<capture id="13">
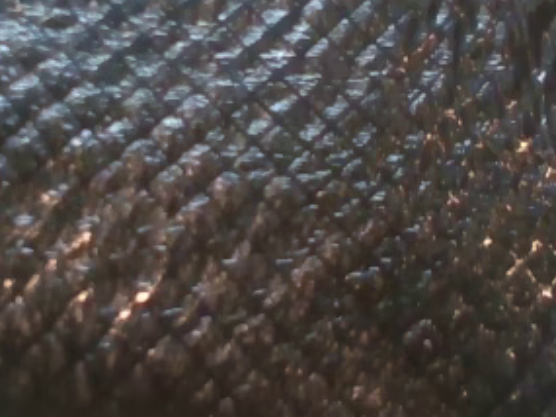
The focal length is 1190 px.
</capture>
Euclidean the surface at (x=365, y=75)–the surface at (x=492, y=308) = 6 cm
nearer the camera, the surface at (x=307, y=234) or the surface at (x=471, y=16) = the surface at (x=307, y=234)
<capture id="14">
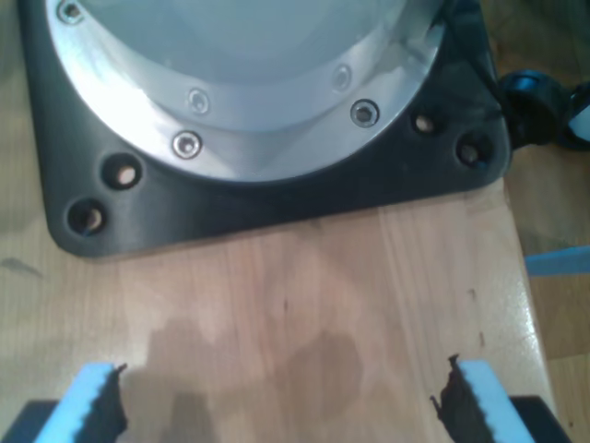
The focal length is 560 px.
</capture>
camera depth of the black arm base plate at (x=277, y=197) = 16 cm
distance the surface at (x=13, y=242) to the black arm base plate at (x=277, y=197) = 9 cm
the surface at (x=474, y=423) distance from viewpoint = 11 cm
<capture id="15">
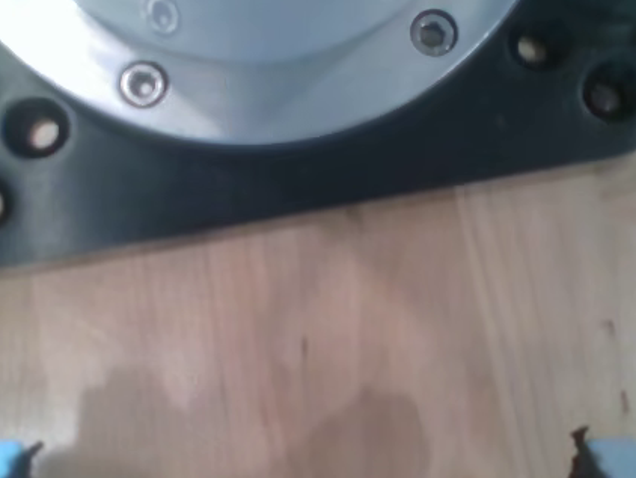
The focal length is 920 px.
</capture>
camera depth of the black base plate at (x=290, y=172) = 16 cm
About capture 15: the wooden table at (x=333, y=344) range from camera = 18 cm
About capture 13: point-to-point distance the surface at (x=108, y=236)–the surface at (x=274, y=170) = 4 cm
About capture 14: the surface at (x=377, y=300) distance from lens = 18 cm
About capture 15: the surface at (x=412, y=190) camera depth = 18 cm
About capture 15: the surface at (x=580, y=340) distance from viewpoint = 18 cm
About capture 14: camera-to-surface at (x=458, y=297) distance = 18 cm
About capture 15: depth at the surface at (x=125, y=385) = 18 cm
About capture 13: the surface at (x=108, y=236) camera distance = 25 cm
